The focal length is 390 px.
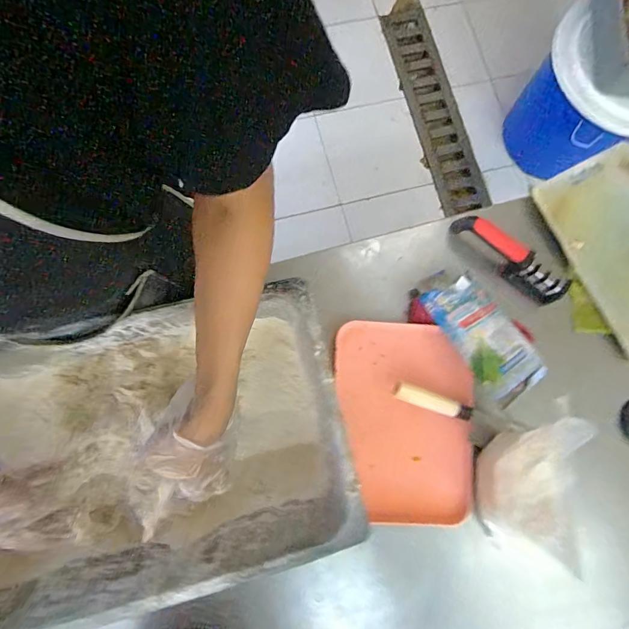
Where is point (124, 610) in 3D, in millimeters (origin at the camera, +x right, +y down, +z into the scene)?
(-200, 313, 407)

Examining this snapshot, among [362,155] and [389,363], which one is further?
[362,155]

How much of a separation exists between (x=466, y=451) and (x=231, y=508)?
35.2 centimetres

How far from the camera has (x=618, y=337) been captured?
61.5 cm

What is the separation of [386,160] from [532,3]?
2.599ft

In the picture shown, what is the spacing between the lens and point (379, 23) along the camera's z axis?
4.737ft

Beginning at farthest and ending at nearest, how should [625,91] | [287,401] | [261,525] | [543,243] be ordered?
1. [625,91]
2. [543,243]
3. [287,401]
4. [261,525]

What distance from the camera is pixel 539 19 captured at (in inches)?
55.95

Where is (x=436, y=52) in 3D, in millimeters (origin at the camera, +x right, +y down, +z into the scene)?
(463, -999, 1468)

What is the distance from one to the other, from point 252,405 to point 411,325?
0.272m

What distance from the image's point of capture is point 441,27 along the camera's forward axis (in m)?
1.460

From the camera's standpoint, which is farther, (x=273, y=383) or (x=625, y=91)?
(x=625, y=91)

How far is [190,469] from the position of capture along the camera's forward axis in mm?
397

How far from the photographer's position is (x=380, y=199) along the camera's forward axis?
1.395m

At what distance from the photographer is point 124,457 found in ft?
1.620

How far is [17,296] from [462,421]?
592 mm

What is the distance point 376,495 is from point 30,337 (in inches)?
18.78

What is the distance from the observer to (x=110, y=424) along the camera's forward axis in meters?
0.512

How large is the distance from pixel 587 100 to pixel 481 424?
1.094 meters

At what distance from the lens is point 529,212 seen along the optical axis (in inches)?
25.97

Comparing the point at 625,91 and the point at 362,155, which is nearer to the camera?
the point at 625,91

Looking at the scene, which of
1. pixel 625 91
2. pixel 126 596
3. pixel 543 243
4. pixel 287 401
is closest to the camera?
pixel 126 596

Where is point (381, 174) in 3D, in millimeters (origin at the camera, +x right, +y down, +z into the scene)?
(247, -515, 1423)
